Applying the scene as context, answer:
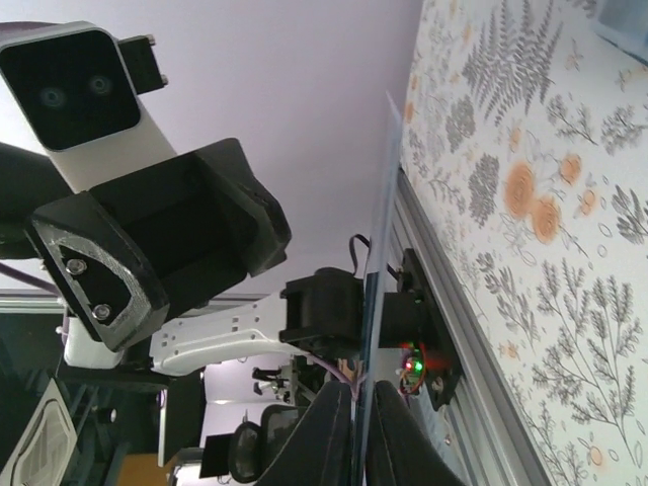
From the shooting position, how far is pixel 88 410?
16.303ft

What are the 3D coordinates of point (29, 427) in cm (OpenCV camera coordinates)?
(-235.1, 148.3, 362.0)

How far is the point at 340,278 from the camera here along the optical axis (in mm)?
450

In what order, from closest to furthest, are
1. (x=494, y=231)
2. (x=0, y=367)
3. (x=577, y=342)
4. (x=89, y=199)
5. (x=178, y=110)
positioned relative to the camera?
(x=89, y=199) → (x=577, y=342) → (x=494, y=231) → (x=178, y=110) → (x=0, y=367)

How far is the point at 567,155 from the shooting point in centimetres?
25.5

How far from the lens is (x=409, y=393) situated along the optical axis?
1.620 feet

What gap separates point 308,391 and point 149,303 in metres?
3.692

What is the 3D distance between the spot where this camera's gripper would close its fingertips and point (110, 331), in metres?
0.133

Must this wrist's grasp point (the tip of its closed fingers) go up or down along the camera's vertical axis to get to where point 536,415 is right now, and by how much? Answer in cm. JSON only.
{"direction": "down", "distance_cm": 8.0}

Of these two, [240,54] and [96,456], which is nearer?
[240,54]

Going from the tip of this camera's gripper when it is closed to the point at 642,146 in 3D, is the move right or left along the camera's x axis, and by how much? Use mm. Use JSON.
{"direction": "right", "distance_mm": 146}

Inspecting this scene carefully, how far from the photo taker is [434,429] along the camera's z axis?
437mm

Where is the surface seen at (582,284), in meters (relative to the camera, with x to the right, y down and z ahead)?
(0.148, 0.023, 0.237)

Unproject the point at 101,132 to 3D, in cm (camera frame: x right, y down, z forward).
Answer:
(-9.8, -4.9, 19.9)

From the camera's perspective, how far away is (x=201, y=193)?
21.4cm

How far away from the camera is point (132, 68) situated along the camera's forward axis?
0.196 metres

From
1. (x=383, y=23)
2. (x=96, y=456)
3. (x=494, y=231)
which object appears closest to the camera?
(x=494, y=231)

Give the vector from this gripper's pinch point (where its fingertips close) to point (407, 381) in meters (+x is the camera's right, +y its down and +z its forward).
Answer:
(0.080, 0.112, 0.361)

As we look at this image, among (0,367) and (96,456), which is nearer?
(0,367)

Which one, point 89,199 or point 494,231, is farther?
point 494,231

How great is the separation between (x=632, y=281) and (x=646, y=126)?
0.249ft

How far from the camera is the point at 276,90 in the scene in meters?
0.635

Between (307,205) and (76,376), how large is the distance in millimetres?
411

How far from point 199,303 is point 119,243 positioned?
0.074 meters

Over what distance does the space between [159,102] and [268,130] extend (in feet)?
0.513

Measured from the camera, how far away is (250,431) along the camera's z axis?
2369mm

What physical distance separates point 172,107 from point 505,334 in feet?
1.787
